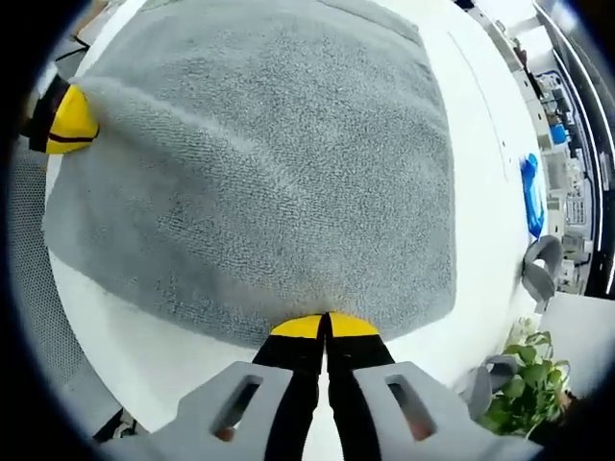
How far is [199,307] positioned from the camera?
92 mm

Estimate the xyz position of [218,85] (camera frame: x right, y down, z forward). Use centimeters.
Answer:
(-5.9, -8.2, 9.0)

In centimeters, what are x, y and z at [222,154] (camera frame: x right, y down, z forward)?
(-4.9, -3.6, 9.2)

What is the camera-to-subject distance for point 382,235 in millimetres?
125

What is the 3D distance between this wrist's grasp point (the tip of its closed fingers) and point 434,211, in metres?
0.106

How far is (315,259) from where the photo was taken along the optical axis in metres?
0.108

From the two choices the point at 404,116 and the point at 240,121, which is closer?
the point at 240,121

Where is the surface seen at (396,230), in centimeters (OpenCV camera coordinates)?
(5.2, 0.4, 12.9)

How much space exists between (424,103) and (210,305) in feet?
0.744

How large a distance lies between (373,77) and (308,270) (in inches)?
6.03

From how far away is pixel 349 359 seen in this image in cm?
6.5

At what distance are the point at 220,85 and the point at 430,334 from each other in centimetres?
26.3

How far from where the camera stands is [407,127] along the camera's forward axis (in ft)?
0.446

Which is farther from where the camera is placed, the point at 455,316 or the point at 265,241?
the point at 455,316

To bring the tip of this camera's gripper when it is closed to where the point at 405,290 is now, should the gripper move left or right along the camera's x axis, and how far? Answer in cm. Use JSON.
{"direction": "right", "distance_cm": 4.8}

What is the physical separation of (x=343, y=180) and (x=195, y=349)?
0.143 meters

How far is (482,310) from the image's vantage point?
19.5 centimetres

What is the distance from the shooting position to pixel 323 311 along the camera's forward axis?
0.358ft

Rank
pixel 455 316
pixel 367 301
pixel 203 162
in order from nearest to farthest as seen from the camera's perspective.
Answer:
pixel 203 162 → pixel 367 301 → pixel 455 316

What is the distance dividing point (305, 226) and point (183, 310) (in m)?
0.087

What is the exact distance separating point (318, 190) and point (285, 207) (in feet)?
0.071

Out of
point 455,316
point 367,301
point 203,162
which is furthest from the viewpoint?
point 455,316

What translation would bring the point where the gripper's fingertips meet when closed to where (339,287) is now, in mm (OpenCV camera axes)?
(1, -19, -16)

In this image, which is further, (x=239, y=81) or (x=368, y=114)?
(x=368, y=114)

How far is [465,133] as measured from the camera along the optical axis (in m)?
0.166

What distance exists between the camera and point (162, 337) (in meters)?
0.086

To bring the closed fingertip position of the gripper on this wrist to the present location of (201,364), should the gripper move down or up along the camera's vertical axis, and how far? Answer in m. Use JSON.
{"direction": "down", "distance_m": 0.039}
